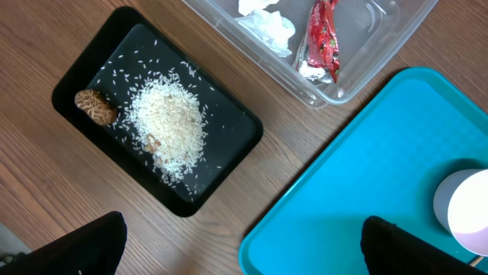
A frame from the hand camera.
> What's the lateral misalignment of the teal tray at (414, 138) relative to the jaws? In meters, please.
About 0.26m right.
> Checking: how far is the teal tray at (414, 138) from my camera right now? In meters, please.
The depth is 0.37m.
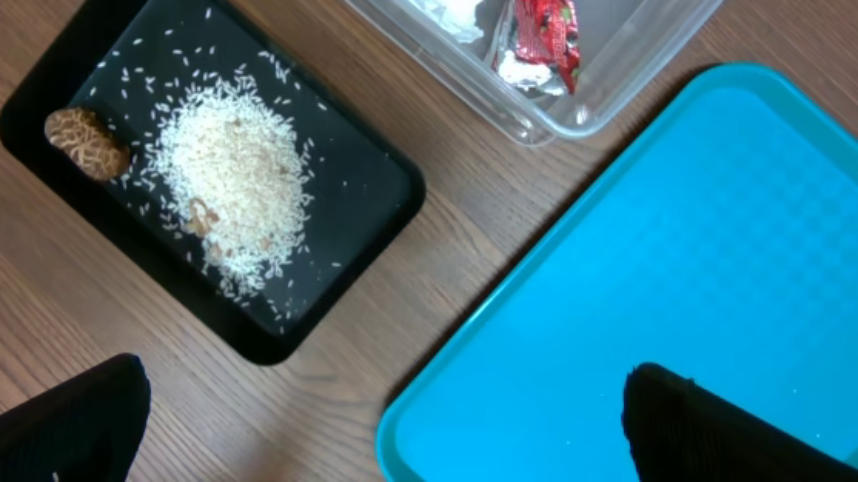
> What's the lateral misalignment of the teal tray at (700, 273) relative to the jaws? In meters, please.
About 0.24m right.
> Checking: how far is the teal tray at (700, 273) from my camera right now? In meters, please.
The depth is 0.38m.
